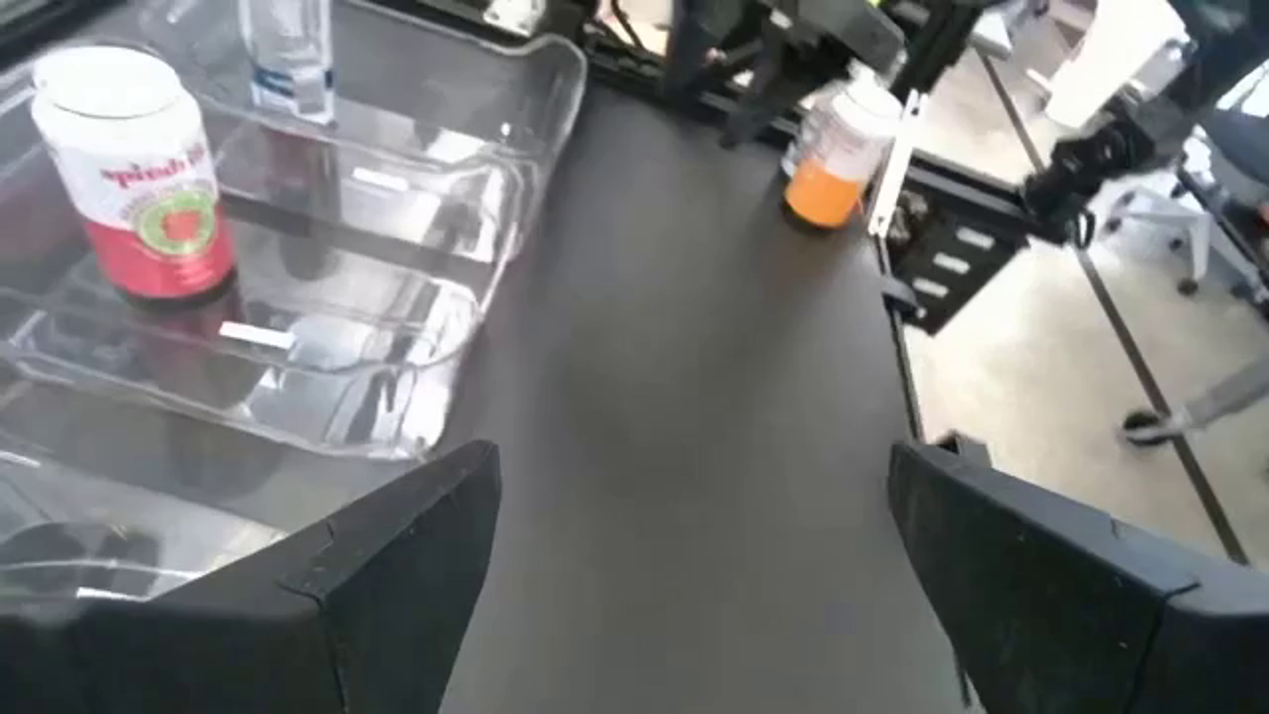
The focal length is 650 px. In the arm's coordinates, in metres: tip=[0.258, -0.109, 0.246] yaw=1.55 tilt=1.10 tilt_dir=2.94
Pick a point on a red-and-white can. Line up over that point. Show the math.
Red-and-white can: at (115, 116)
Where the gripper would land: below the picture
Error right in the picture: about -0.224 m
Error up in the picture: about 0.225 m
Picture right, in the arm's axes = (cos(yaw), sin(yaw)) = (cos(1.55), sin(1.55)) = (0.021, 1.000)
Picture up, in the arm's axes = (-sin(yaw), cos(yaw)) = (-1.000, 0.021)
Move = error right * picture right + error up * picture up = -0.224 * (0.021, 1.000) + 0.225 * (-1.000, 0.021) = (-0.230, -0.219) m
Target = tip + move = (0.258, -0.109) + (-0.230, -0.219) = (0.028, -0.328) m
Distance to move = sqrt((-0.230)^2 + (-0.219)^2) = 0.318 m
Already lined up (within 0.02 m)? 0.318 >= 0.02, so no
